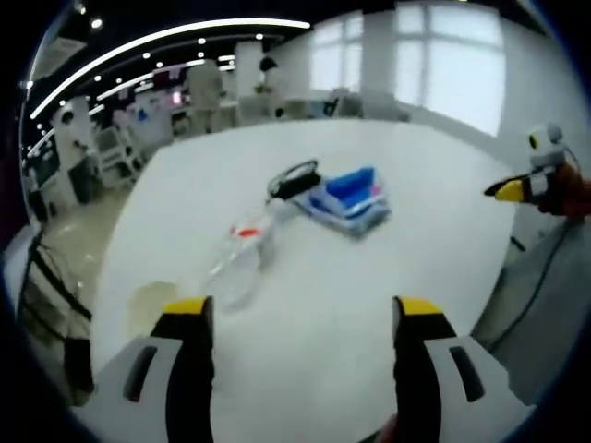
Looking at the spot at (337, 172) and the spot at (407, 212), the one further back is the spot at (337, 172).
Seen from the camera, the spot at (342, 97) lies at a depth of 201 centimetres.
Of the spot at (276, 242) and the spot at (381, 64), the one nearer the lens is the spot at (276, 242).
As far as I can tell, the spot at (377, 93) is 137 centimetres from the camera.
Measured from the camera, the spot at (369, 142) is 78 centimetres away.
The spot at (337, 172) lies at a distance from the spot at (342, 97) of about 205 centimetres.
The estimated distance from the spot at (407, 212) to the spot at (369, 142) is 53 centimetres.
